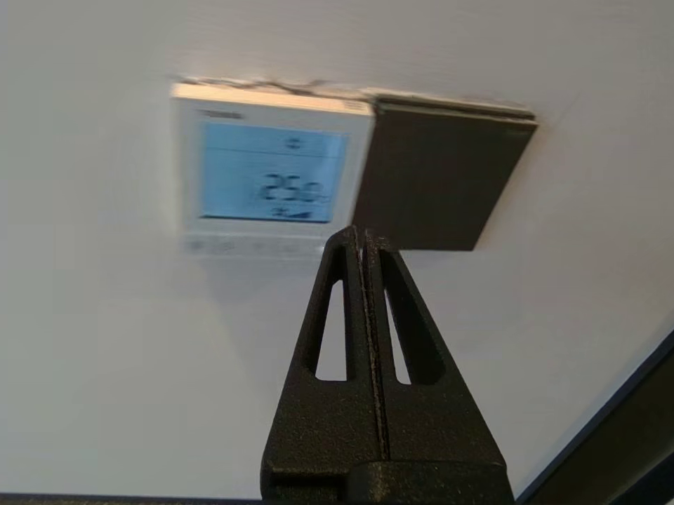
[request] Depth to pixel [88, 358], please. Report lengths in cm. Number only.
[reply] 25.7
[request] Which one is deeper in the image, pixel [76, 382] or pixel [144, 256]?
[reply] pixel [76, 382]
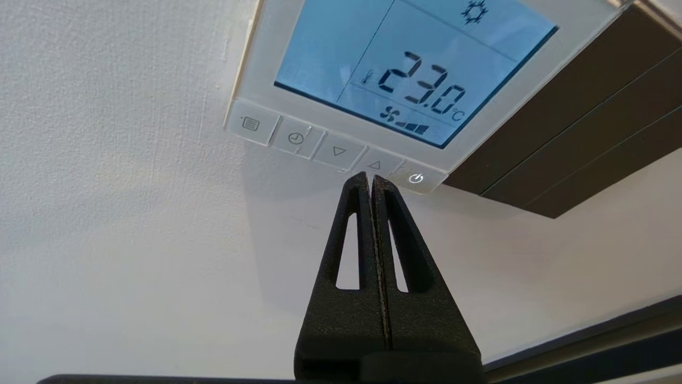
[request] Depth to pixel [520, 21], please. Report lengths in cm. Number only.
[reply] 9.1
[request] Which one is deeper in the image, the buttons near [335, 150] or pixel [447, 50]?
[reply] buttons near [335, 150]
